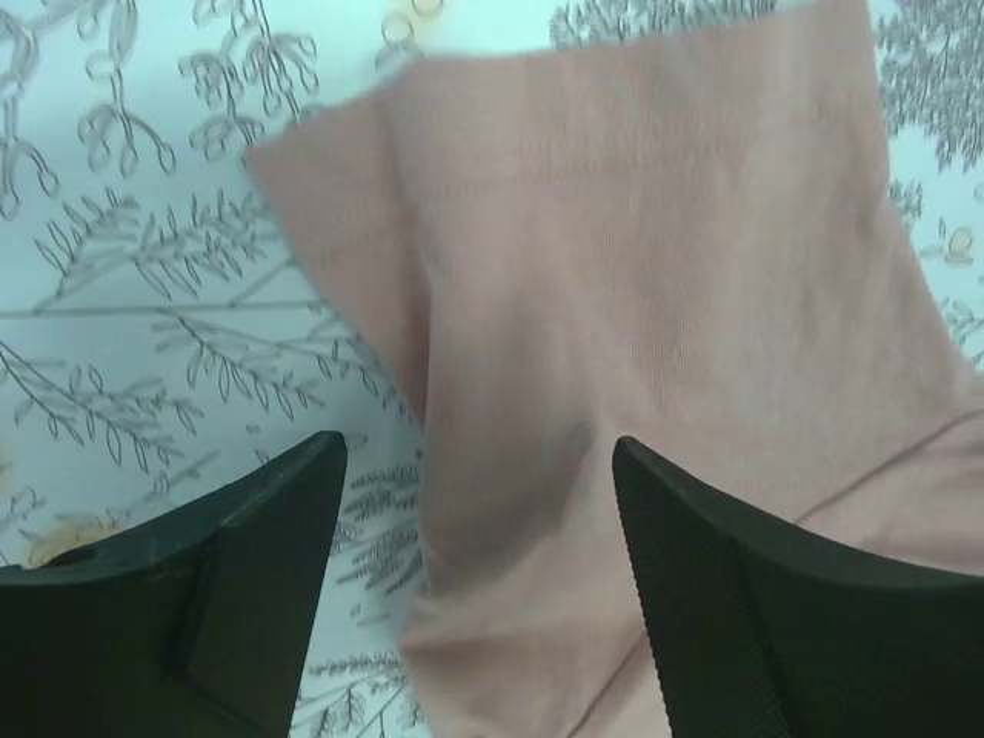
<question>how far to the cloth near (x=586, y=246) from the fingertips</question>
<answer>around 0.057 m</answer>
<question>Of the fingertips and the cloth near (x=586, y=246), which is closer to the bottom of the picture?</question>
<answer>the fingertips</answer>
